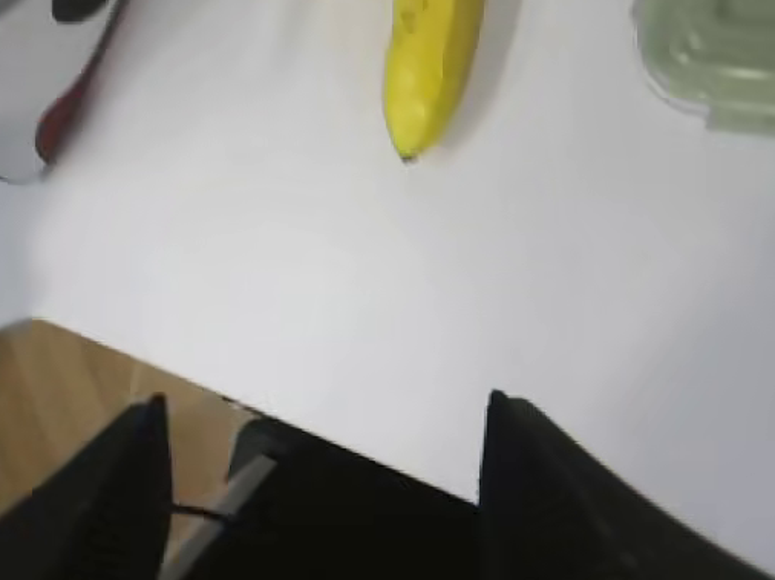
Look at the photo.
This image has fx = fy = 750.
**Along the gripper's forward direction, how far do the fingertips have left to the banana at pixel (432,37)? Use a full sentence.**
The forward distance from the fingertips along the gripper's axis to the banana at pixel (432,37) is 215 mm.

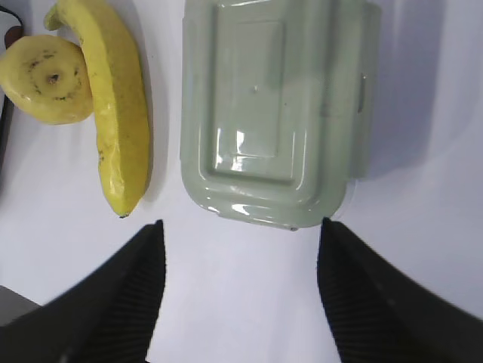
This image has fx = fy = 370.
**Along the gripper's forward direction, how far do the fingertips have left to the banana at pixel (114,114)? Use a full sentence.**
The forward distance from the fingertips along the gripper's axis to the banana at pixel (114,114) is 167 mm.

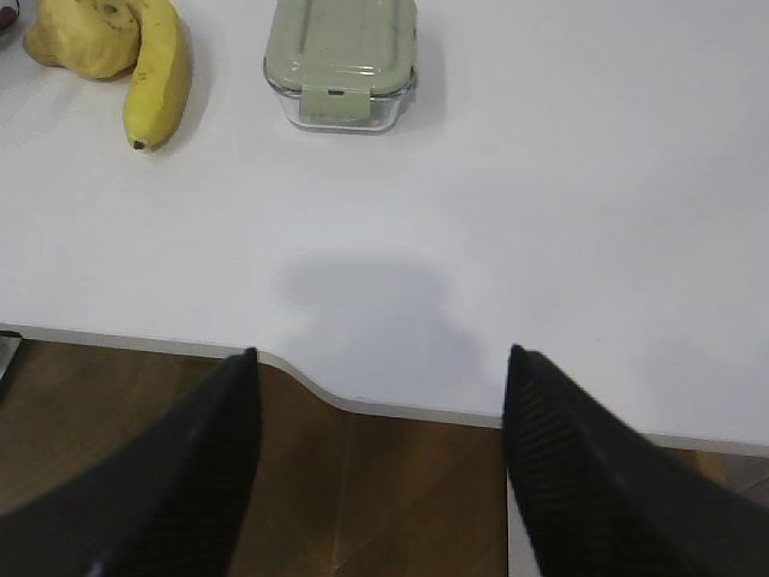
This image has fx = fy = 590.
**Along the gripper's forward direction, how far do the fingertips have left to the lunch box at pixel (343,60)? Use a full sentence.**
The forward distance from the fingertips along the gripper's axis to the lunch box at pixel (343,60) is 308 mm.

